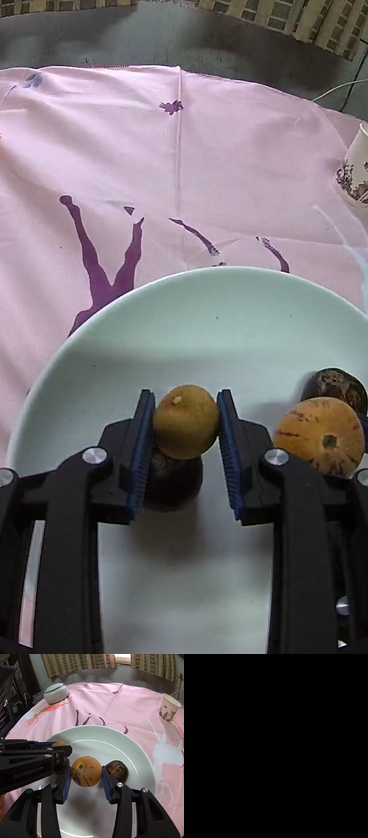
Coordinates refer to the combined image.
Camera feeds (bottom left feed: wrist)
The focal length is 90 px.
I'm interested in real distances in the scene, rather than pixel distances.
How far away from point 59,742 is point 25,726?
318mm

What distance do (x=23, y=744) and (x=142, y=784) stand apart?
202 mm

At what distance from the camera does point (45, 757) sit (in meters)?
0.065

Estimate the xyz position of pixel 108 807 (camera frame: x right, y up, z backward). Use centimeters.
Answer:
(2.8, -10.3, -11.7)

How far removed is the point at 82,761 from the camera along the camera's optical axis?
107mm

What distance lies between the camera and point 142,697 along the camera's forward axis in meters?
0.295

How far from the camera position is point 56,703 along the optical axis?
0.374 meters

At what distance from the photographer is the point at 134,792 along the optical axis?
2.73 inches

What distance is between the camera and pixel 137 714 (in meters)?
0.242

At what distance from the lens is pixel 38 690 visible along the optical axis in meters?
1.108

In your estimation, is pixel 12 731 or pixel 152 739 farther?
pixel 12 731

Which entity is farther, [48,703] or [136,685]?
[136,685]

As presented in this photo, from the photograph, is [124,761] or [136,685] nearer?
[124,761]

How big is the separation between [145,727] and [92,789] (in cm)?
20.7

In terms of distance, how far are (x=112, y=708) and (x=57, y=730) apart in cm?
19.5

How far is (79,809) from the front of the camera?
121 mm

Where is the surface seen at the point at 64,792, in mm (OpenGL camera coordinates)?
(-25, -44, -70)
